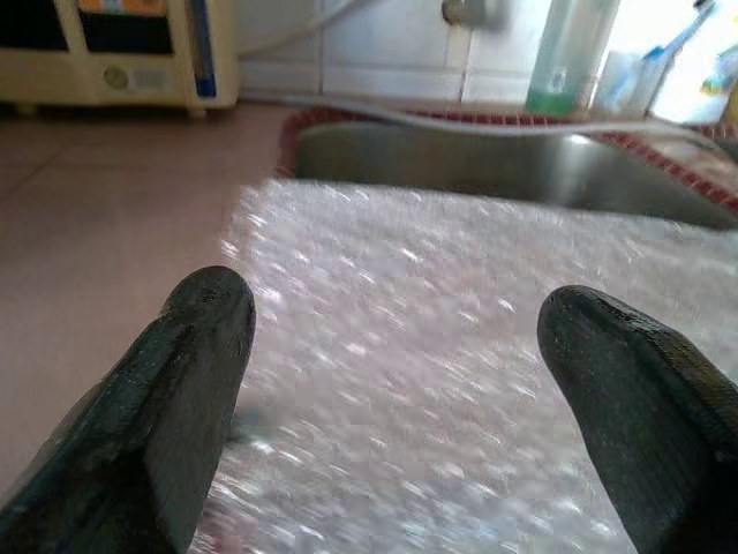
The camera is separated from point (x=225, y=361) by 82 mm.
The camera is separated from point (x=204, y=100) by 448 mm.
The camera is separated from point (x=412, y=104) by 613 mm.
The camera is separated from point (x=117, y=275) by 259 mm.
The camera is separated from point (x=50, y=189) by 332 mm.
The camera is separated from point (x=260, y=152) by 425 mm.
